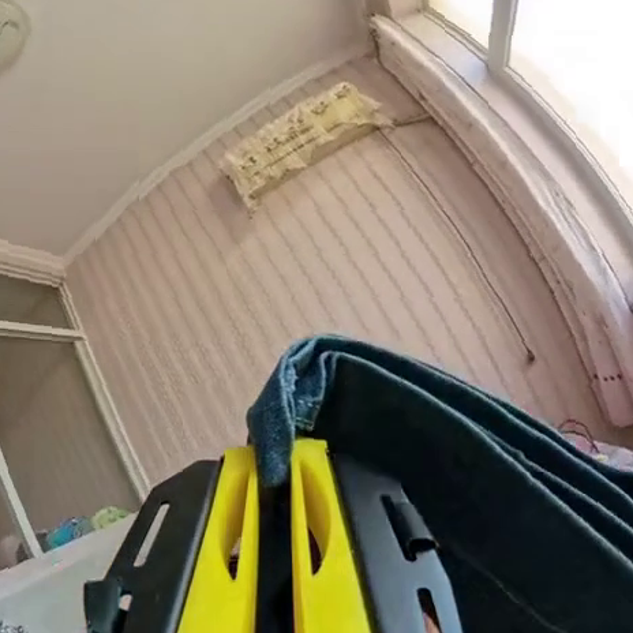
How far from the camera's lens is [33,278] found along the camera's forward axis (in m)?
2.320

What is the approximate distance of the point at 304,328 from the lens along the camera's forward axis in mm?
2067

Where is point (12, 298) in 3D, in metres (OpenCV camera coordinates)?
(-1.948, -0.269, 2.071)

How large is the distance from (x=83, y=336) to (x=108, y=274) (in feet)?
1.519

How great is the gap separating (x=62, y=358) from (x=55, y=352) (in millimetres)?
60

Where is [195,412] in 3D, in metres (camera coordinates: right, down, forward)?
(-0.710, 0.540, 2.123)

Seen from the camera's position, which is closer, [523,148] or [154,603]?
[154,603]

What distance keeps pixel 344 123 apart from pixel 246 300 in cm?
112.4

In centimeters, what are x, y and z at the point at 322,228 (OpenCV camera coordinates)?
(3.8, -48.8, 215.1)

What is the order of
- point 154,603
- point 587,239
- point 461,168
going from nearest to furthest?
1. point 154,603
2. point 587,239
3. point 461,168

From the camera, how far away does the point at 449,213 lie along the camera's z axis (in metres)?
2.006

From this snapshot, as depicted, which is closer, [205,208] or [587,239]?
[587,239]

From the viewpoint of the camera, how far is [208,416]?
210.3 centimetres

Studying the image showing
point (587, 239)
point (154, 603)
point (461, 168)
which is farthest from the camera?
point (461, 168)

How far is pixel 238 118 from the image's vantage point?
2418 millimetres

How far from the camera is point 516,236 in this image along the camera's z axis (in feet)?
6.270

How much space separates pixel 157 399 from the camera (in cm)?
219.8

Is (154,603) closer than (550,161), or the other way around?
(154,603)

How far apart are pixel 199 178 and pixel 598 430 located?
8.858 ft

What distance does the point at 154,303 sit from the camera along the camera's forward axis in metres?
2.327

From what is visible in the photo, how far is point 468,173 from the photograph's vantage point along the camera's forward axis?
2.013m

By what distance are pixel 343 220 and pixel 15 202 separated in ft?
6.521

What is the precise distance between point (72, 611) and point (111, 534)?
49.4cm
